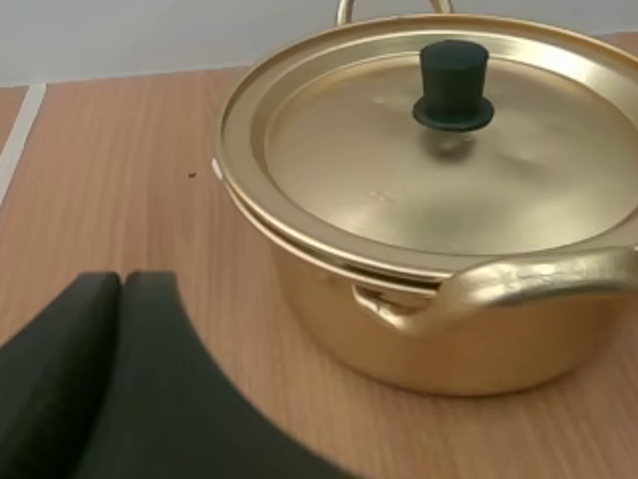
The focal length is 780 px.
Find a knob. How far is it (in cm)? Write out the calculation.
Position in the image: (454, 66)
Edges: (454, 40), (454, 130)
Span in pixels = 130 - 40 = 90 px
Physical span ≈ 3.1 cm
Depth = focal length · physical span / span in pixels = 780 · 3.1 / 90 = 26.9 cm
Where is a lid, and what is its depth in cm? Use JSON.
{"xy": [432, 146], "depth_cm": 26.5}
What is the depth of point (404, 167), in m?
0.259
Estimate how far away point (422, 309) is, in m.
0.218
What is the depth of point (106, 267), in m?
0.342
